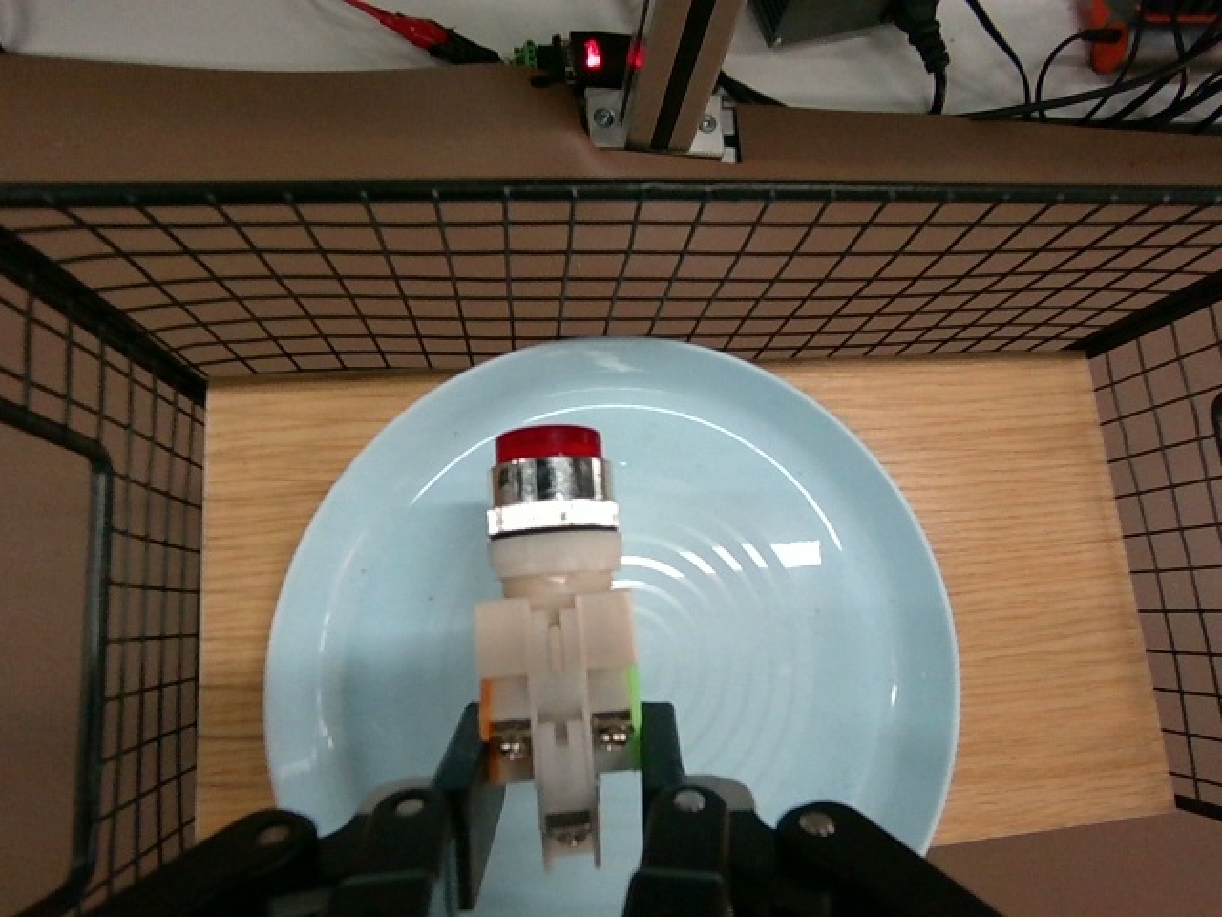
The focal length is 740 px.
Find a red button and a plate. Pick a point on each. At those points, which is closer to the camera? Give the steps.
Red button: pixel (527, 440), depth ~ 14.7 cm
Plate: pixel (795, 629), depth ~ 21.9 cm
Compare the depths: 14.7 < 21.9
Answer: red button
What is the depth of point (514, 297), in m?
0.184
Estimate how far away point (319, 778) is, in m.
0.183
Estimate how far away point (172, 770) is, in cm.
19.6
